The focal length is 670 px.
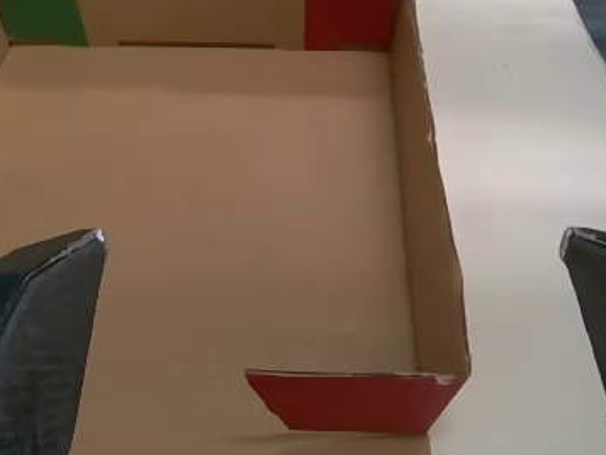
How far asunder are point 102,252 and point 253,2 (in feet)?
0.906

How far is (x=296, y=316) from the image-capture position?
262mm

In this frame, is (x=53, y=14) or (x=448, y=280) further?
(x=53, y=14)

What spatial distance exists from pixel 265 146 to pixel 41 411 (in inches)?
10.00

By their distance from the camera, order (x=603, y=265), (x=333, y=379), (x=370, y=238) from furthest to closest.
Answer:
(x=370, y=238)
(x=333, y=379)
(x=603, y=265)

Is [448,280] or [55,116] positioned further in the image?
[55,116]

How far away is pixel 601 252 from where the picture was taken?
0.094 m

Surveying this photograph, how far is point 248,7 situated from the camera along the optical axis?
350mm

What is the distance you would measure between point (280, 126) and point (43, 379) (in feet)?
0.865

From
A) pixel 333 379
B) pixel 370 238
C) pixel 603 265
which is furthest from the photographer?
pixel 370 238

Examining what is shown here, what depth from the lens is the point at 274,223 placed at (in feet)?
0.958

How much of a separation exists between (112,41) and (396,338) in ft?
0.768

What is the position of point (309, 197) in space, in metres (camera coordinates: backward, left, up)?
(-0.302, -0.003, 0.014)

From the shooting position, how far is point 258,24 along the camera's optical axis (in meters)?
0.359

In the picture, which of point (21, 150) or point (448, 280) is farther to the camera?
point (21, 150)

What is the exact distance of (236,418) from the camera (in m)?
0.234

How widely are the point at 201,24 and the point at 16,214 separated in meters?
0.145

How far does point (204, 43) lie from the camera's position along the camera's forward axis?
1.212 ft

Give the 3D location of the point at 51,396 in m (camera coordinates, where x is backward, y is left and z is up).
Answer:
(-0.077, 0.029, -0.020)

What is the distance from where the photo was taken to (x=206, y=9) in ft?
1.153

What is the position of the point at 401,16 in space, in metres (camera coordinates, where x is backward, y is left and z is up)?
(-0.337, -0.050, 0.108)

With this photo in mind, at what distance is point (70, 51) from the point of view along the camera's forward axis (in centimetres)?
36.5

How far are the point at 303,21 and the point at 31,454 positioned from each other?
317 mm
